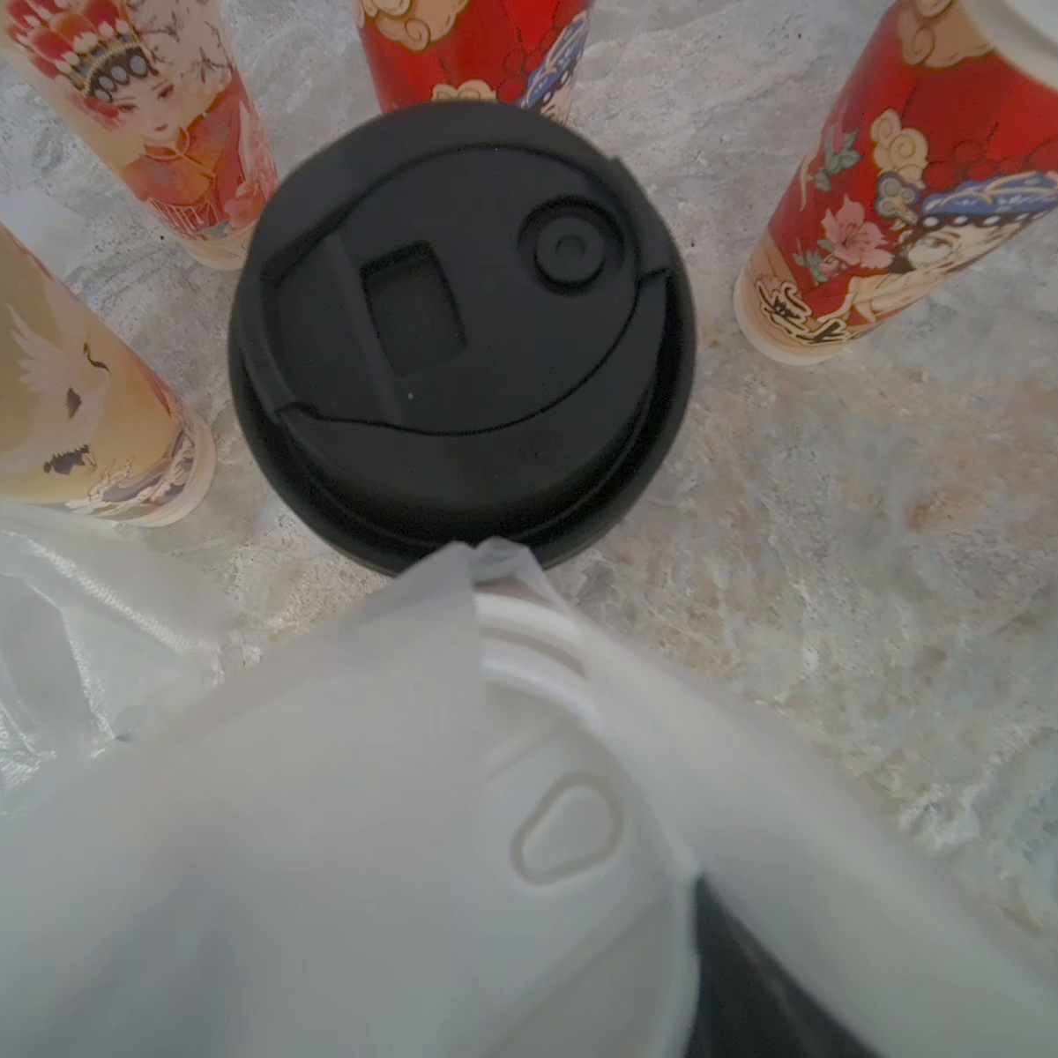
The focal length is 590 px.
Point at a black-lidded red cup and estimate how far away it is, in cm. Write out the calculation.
Pixel: (458, 339)
Edges: (451, 106), (471, 542)
Size in the image = sqrt((471 - 451)^2 + (542 - 106)^2) = 436 px
Real size: about 7.8 cm
Depth = focal length * real size / size in the image = 590 * 7.8 / 436 = 10.6 cm
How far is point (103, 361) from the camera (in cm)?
19.9
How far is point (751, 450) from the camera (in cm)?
28.2
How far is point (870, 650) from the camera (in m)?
0.26
